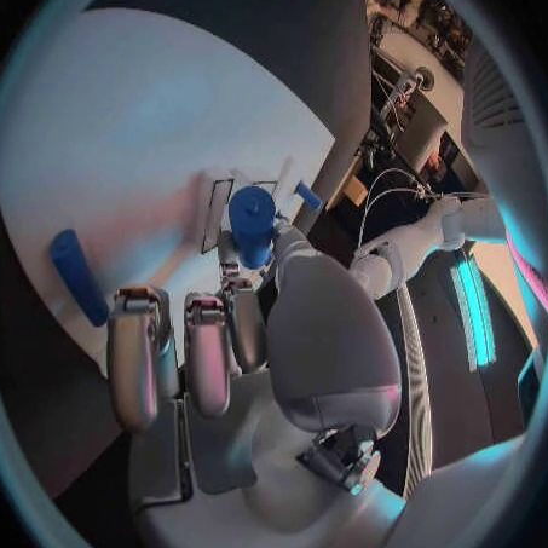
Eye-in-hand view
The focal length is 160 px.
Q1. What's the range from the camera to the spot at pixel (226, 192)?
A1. That's 10.8cm.

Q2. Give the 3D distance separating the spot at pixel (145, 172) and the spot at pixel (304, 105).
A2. 15.2cm

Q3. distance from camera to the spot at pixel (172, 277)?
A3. The depth is 12.8cm.

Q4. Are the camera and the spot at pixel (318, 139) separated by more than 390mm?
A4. No

